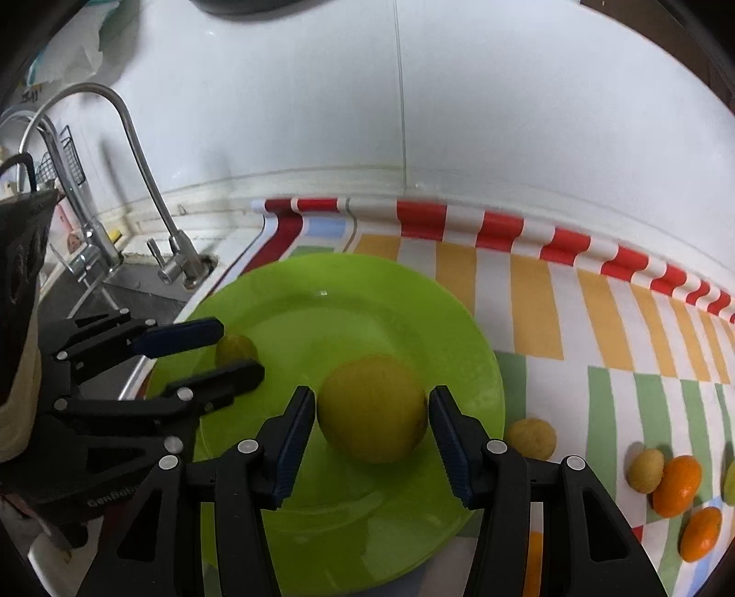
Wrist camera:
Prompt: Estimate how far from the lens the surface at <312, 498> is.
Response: I'd estimate 118 millimetres.

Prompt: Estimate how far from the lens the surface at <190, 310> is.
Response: I'd estimate 224 millimetres.

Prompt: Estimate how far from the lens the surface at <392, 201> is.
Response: I'd estimate 230 millimetres.

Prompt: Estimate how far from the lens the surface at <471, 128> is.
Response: I'd estimate 182 millimetres.

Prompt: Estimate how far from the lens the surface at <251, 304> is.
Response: I'd estimate 198 millimetres.

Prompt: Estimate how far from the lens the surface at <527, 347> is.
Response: I'd estimate 170 millimetres.

